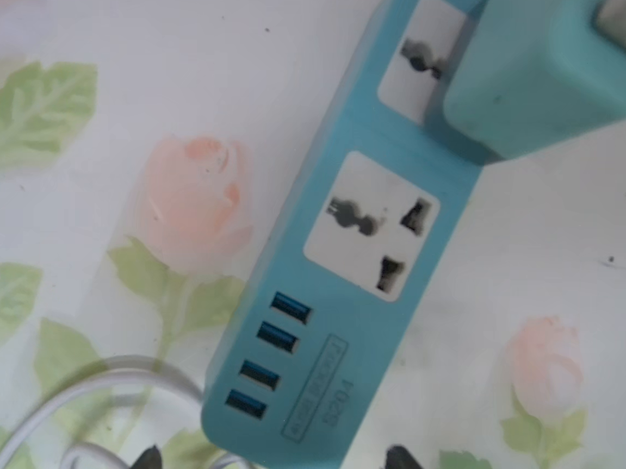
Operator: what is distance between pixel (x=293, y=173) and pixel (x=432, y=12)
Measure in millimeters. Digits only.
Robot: 64
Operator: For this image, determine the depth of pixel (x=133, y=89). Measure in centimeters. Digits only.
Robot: 12.9
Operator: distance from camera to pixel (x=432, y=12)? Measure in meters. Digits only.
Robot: 0.118
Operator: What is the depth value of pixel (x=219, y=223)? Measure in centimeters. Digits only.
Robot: 13.6
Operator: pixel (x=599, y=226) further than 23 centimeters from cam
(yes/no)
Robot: no
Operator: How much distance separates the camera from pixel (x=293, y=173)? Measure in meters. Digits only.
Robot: 0.142
